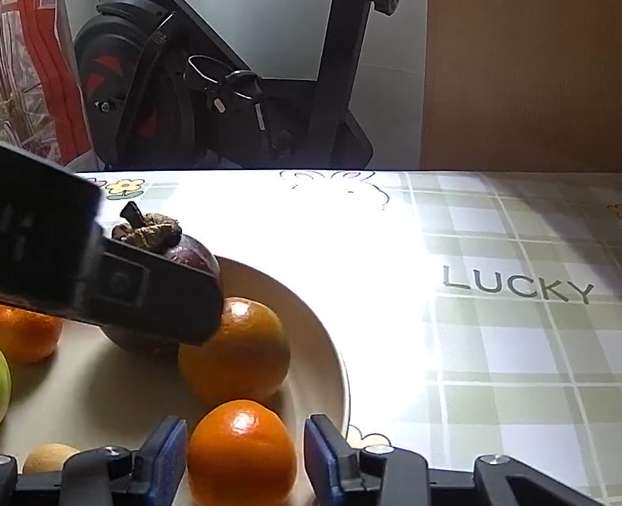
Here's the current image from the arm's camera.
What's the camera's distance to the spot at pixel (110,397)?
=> 210 mm
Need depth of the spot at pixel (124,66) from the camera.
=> 1147 mm
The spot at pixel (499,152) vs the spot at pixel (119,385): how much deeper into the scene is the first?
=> 286 mm
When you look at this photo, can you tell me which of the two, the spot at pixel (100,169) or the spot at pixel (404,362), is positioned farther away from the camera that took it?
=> The spot at pixel (100,169)
